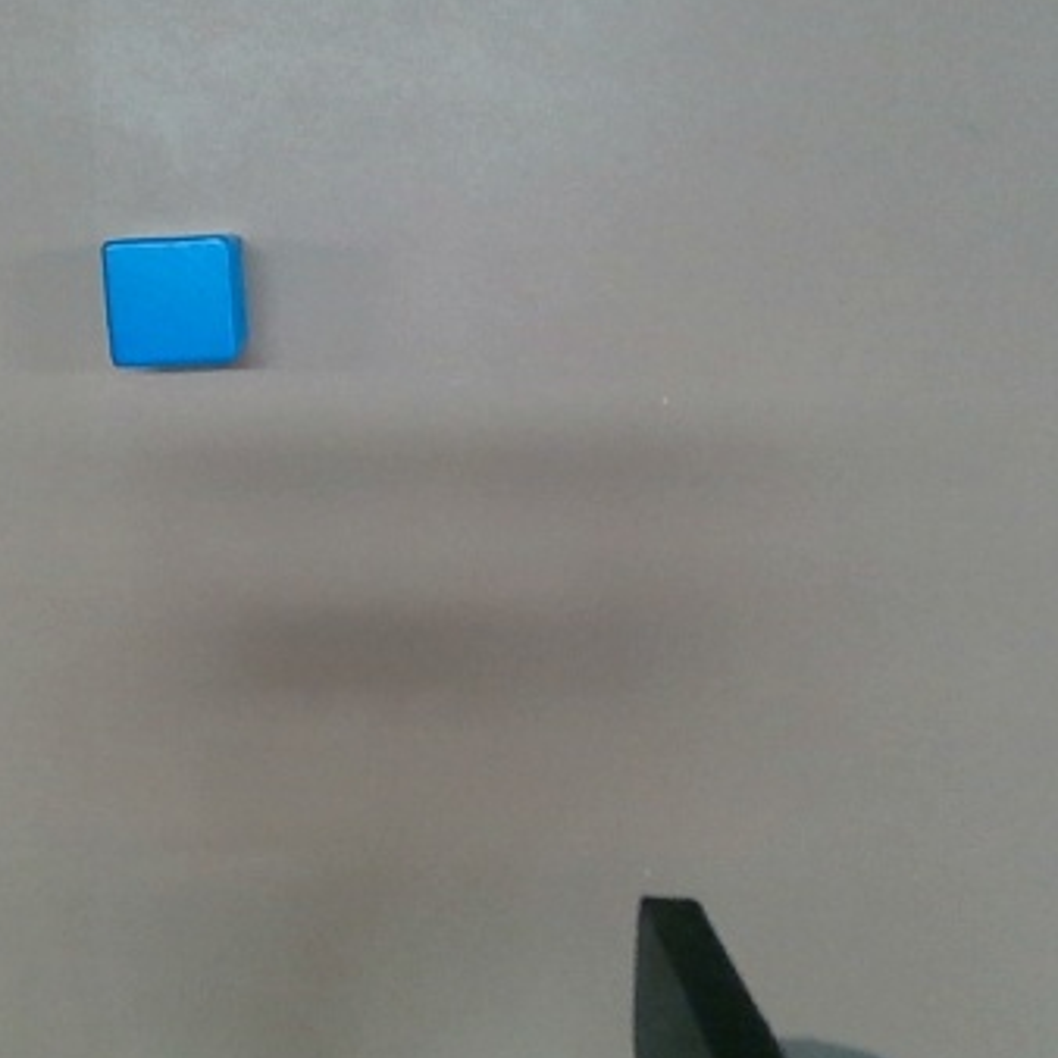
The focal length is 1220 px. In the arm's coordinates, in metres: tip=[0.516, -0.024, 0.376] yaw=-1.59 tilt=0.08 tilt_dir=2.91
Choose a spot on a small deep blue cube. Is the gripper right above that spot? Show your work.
Small deep blue cube: at (170, 286)
Where the gripper would land: (352, 452)
Gap right in the image ≈ -0.069 m
Gap up in the image ≈ 0.075 m
Image right, in the arm's axes = (cos(yaw), sin(yaw)) = (cos(-1.59), sin(-1.59)) = (-0.019, -1.000)
Image up, in the arm's axes = (-sin(yaw), cos(yaw)) = (1.000, -0.019)
Move = gap right * image right + gap up * image up = -0.069 * (-0.019, -1.000) + 0.075 * (1.000, -0.019) = (0.076, 0.068) m
New position = tip + move = (0.516, -0.024) + (0.076, 0.068) = (0.592, 0.044) m
Length of the move = sqrt(0.076^2 + 0.068^2) = 0.102 m
Lined up (within 0.02 m)? 0.102 >= 0.02, so no
